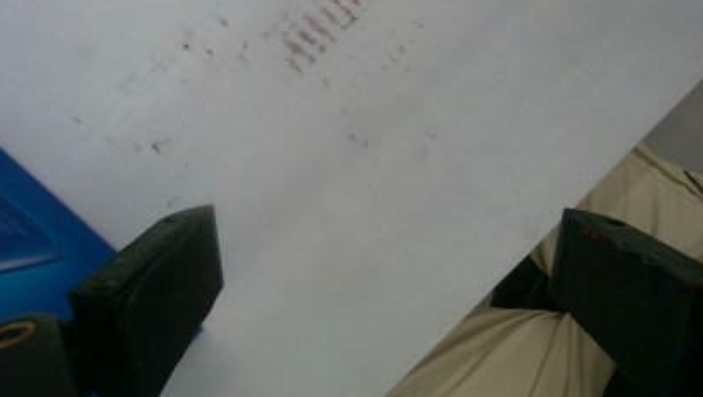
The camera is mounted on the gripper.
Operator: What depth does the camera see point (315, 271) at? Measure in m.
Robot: approx. 0.275 metres
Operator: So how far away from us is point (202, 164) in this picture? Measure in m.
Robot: approx. 0.262 metres
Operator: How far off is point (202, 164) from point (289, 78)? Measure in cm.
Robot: approx. 8.6 centimetres
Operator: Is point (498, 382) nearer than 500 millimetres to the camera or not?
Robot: yes
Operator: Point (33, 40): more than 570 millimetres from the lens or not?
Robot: no
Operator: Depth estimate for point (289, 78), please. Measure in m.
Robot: approx. 0.263 metres
